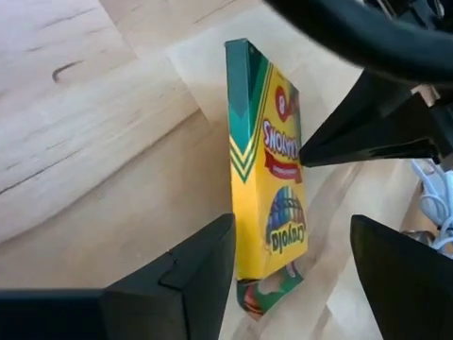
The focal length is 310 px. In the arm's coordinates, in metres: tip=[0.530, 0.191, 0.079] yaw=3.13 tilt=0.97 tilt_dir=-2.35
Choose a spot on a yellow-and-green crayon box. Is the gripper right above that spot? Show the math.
Yellow-and-green crayon box: at (268, 195)
Where the gripper would land: (265, 229)
Gap right in the picture ≈ 0.005 m
Gap up in the picture ≈ 0.015 m
Picture right, in the arm's axes = (cos(yaw), sin(yaw)) = (cos(3.13), sin(3.13)) = (-1.000, 0.012)
Picture up, in the arm's axes = (-sin(yaw), cos(yaw)) = (-0.012, -1.000)
Move = gap right × picture right + gap up × picture up = 0.005 × (-1.000, 0.012) + 0.015 × (-0.012, -1.000) = (-0.005, -0.015) m
New position = tip + move = (0.530, 0.191) + (-0.005, -0.015) = (0.525, 0.176) m
Length of the move = √((-0.005)² + (-0.015)²) = 0.016 m
Lined up (within 0.02 m)? 0.016 < 0.02, so yes
